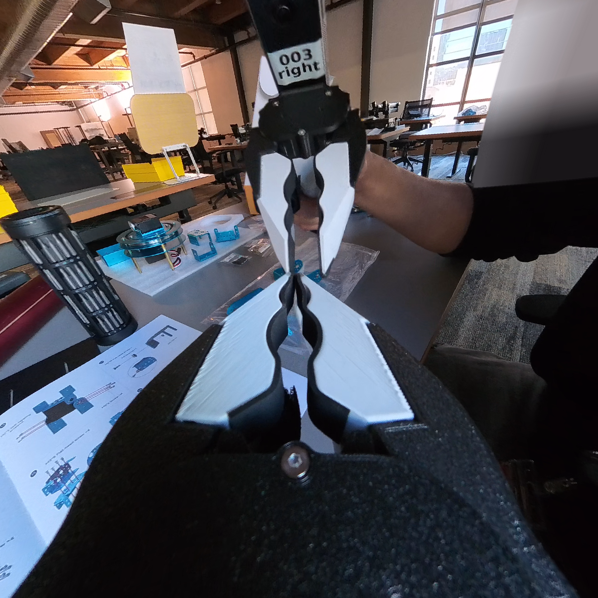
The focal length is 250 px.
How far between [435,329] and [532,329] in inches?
54.13

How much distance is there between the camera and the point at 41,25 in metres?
3.821

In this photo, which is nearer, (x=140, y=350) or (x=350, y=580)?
(x=350, y=580)

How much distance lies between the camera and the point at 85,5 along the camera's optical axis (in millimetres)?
3339

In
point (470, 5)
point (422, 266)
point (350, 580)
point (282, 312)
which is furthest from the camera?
point (470, 5)

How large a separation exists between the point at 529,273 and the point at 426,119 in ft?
9.696

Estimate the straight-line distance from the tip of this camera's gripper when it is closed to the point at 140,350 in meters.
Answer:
0.295

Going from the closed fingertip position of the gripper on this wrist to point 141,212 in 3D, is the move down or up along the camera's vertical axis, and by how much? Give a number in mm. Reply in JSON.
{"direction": "up", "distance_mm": 429}

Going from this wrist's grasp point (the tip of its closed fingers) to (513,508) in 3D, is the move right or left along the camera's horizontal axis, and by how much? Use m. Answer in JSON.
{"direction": "right", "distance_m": 0.042}

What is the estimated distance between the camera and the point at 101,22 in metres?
4.870

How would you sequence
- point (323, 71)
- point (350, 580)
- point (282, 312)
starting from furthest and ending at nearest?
point (323, 71)
point (282, 312)
point (350, 580)

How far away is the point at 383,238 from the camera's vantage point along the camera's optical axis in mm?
546

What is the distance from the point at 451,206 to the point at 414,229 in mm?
54

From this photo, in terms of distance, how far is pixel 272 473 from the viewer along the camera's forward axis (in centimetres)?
5.0

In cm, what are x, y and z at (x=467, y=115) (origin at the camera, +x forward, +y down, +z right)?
(323.8, -236.6, 217.7)

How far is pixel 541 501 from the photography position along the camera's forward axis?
0.257 meters

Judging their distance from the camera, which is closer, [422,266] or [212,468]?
[212,468]

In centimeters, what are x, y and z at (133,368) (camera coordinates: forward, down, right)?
(31.3, 8.7, -20.6)

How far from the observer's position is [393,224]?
37.0cm

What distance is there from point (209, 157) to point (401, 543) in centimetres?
413.3

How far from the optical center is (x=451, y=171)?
159.03 inches

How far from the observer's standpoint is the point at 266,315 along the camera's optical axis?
9.9cm

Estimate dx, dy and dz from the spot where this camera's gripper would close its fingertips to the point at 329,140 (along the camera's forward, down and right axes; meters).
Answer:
(0.043, -0.109, 0.023)

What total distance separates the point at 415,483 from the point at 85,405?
0.347 metres

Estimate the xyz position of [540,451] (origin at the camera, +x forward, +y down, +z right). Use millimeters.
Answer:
(298, 180, 287)

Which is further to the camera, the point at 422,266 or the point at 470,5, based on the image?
the point at 470,5

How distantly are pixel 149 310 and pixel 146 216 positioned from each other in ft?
0.693
